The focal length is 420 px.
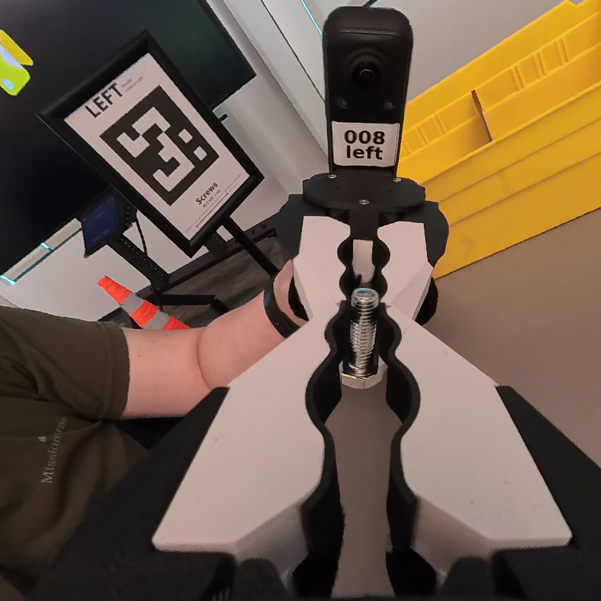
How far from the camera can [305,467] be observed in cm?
7.3

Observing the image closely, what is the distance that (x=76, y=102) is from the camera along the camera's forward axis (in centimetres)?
79.0

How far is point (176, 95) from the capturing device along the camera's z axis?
34.41 inches

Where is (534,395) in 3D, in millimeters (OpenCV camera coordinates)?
(154, 63, 248)

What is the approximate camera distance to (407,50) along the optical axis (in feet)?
0.701

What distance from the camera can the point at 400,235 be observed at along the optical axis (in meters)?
0.212

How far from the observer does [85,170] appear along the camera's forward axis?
1.706 metres

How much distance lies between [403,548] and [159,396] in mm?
324

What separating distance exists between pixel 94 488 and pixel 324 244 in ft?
1.150

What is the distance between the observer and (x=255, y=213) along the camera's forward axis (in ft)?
10.478

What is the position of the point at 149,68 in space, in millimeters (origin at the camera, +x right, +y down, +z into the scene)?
(-253, -402, 847)

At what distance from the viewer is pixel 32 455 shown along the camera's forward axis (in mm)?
398

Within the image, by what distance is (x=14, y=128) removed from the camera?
165.3cm

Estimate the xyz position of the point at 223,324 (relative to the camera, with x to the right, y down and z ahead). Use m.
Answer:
(-0.075, 0.030, 0.463)
